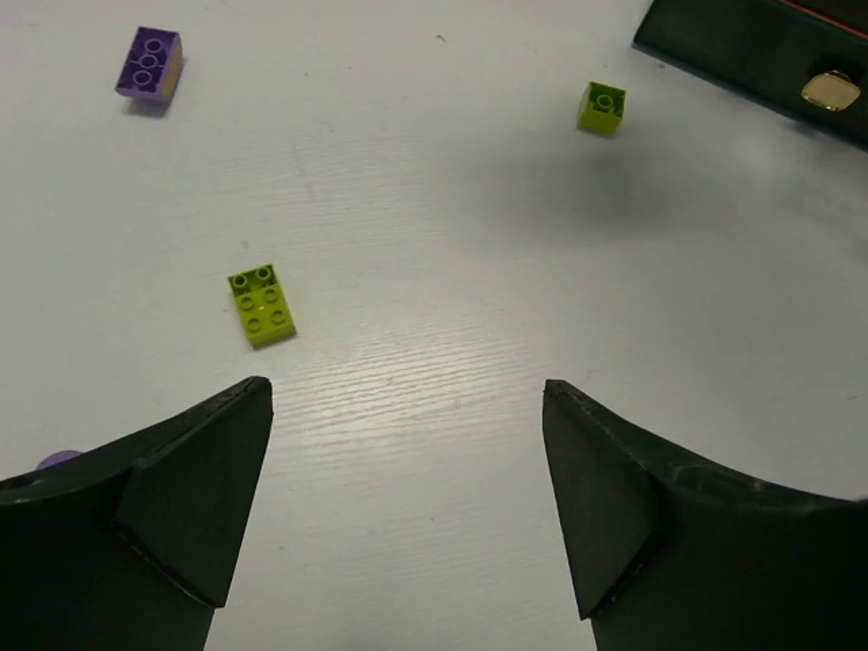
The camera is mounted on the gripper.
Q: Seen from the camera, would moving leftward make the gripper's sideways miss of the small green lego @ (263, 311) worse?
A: No.
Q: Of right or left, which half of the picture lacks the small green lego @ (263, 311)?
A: Right.
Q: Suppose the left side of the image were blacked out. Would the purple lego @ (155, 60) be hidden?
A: Yes.
